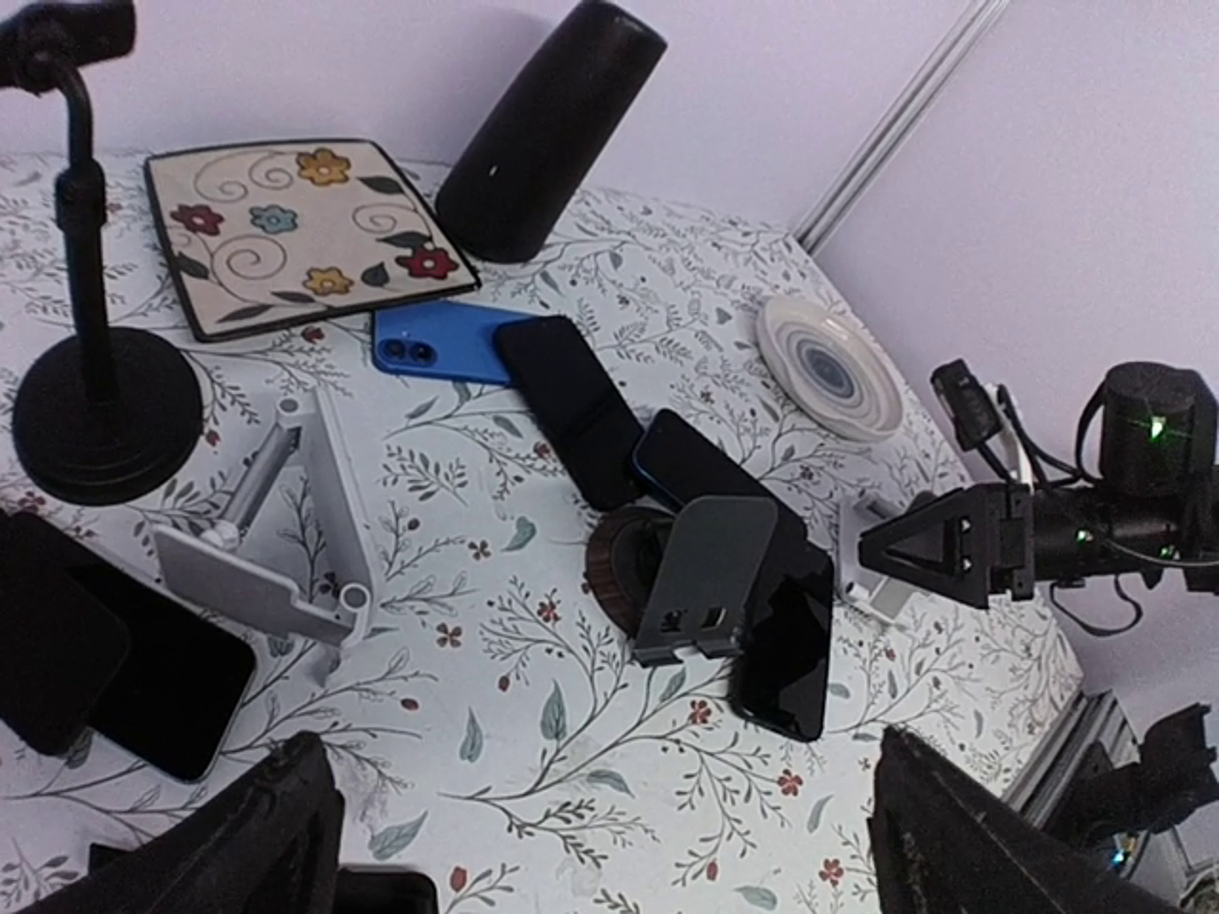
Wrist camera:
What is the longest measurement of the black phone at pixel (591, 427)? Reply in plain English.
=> Measured along its longest side, the black phone at pixel (591, 427) is about 14.4 cm.
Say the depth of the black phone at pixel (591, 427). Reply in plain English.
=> Along the camera's viewing axis, the black phone at pixel (591, 427) is 42.4 cm out.
